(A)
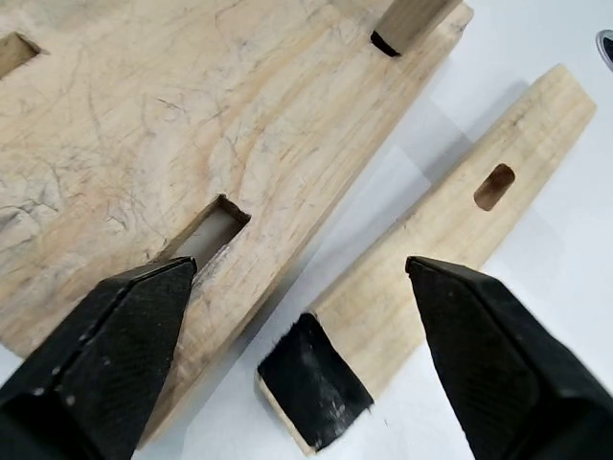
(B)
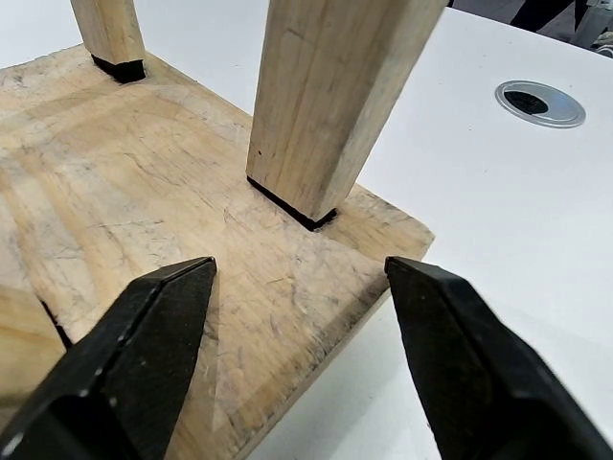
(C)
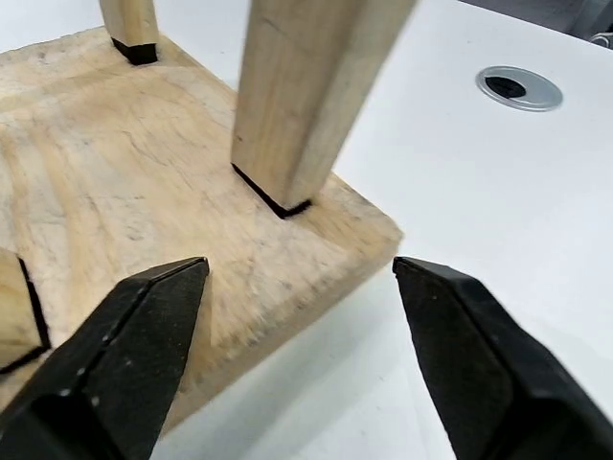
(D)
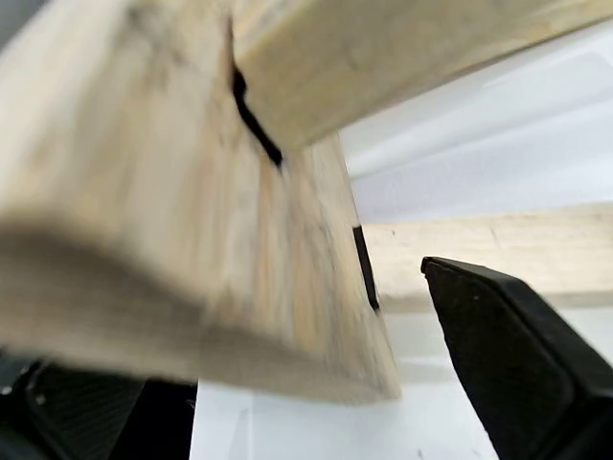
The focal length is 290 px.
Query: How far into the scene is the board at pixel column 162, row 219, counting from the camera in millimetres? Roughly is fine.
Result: 36
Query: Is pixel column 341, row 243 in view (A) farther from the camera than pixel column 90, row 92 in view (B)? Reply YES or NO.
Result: NO
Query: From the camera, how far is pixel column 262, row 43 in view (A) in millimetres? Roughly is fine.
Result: 132
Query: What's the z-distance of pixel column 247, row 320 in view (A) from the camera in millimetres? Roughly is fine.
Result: 103
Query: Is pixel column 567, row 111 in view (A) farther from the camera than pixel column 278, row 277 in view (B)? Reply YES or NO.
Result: YES
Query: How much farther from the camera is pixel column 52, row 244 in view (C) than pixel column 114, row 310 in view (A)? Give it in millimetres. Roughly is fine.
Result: 40
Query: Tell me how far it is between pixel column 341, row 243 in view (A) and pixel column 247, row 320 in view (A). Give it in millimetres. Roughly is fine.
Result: 52
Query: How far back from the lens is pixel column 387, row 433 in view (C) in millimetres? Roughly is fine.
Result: 94
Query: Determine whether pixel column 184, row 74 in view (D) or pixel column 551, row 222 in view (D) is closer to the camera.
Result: pixel column 184, row 74 in view (D)
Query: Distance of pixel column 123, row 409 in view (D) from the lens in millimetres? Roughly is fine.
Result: 62
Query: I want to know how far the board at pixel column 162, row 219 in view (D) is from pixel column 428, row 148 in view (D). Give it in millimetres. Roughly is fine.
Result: 192
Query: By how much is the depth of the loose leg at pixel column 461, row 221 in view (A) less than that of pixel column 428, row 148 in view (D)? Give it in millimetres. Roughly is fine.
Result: 62
